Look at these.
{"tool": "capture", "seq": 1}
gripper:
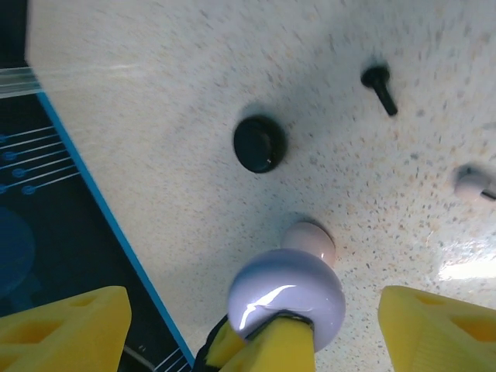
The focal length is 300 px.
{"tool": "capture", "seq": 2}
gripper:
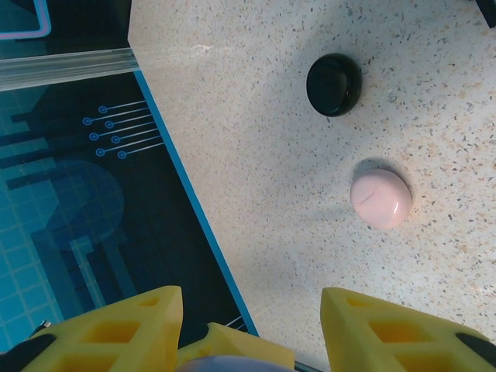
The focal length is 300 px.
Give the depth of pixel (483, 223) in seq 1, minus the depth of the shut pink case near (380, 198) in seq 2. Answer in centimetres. -5.8 centimetres
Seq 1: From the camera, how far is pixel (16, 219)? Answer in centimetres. About 54.9 centimetres
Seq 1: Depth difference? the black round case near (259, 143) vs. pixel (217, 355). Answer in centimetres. About 8.8 centimetres
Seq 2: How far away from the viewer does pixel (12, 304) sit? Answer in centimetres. About 51.3 centimetres
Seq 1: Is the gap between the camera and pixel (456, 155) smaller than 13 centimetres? No
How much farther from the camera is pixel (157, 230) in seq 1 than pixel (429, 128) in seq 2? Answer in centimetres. 26.5 centimetres
